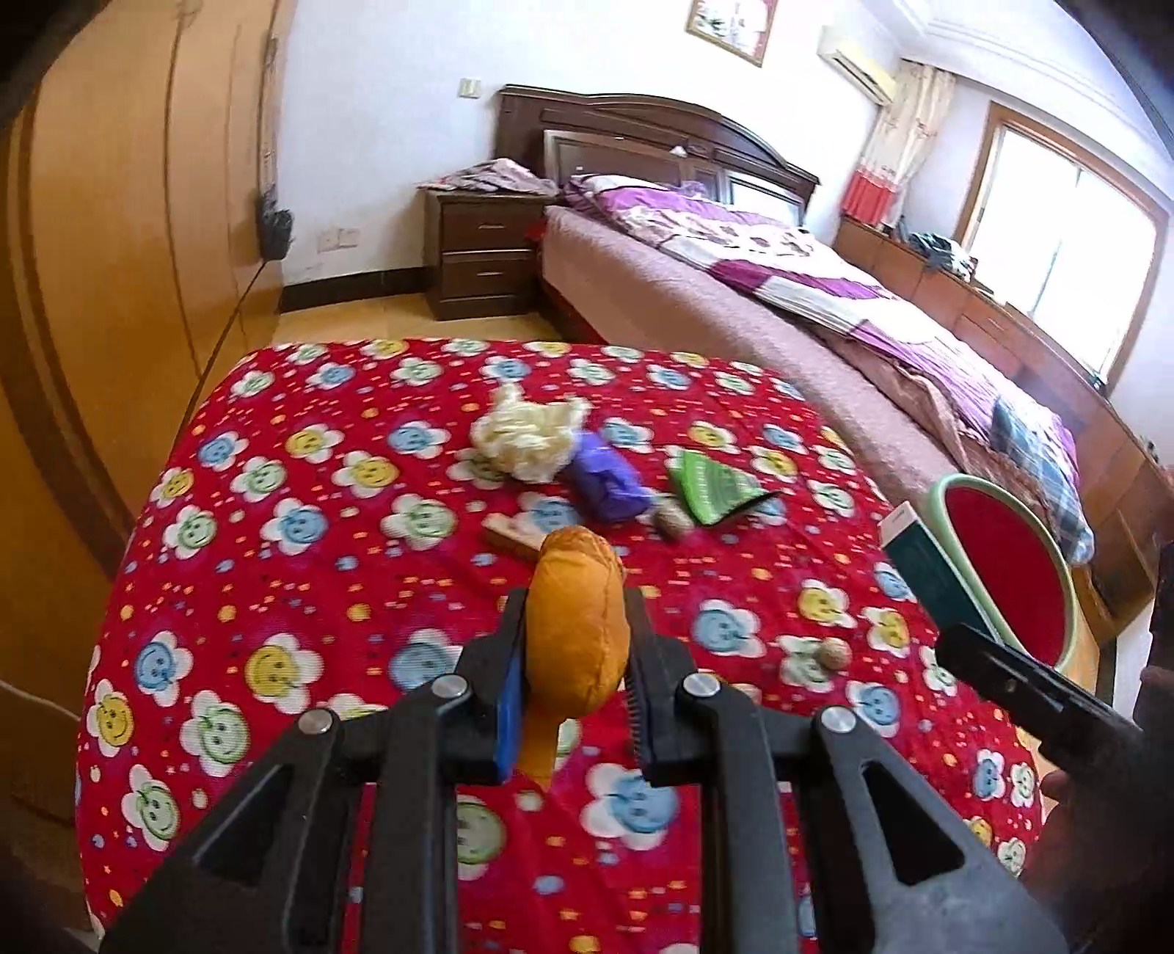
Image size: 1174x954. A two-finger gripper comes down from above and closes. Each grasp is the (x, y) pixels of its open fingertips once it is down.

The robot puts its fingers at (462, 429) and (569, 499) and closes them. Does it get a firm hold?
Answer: Yes

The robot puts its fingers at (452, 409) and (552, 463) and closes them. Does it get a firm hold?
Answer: No

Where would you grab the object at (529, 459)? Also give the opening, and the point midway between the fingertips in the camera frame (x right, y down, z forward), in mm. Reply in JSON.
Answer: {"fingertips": [[469, 423], [587, 473]], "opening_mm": 82, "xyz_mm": [-34, -23, 270]}

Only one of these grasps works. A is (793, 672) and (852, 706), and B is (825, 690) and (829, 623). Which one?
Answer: B

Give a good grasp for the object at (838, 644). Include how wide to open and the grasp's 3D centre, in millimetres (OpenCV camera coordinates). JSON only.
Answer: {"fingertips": [[827, 682], [835, 631]], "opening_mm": 36, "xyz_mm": [135, 92, 205]}

